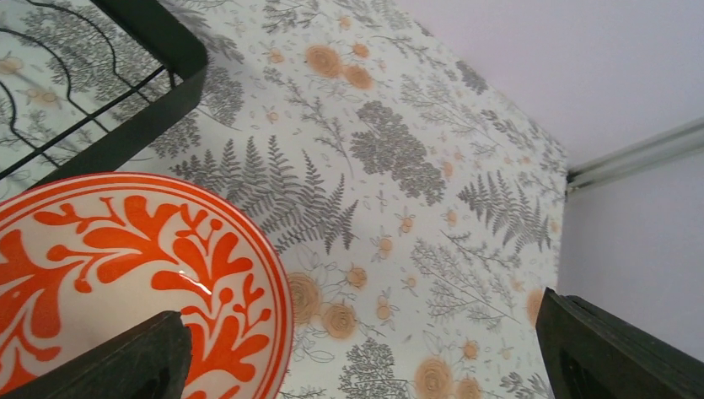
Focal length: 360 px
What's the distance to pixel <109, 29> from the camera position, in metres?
0.281
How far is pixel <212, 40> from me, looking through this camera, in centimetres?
32.0
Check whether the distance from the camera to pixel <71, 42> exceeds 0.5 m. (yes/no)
no
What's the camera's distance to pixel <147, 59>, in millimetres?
289
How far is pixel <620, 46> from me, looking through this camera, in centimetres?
40.8
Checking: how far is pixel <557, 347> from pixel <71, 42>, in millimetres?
347
